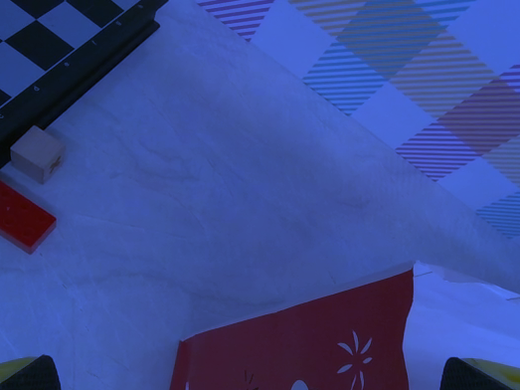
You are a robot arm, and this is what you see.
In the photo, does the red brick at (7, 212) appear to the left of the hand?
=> Yes
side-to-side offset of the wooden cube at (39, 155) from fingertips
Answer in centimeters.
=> Left: 16.9 centimeters
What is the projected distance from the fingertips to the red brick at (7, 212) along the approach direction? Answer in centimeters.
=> 20.9 centimeters
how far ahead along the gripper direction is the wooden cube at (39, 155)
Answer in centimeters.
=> 24.4 centimeters
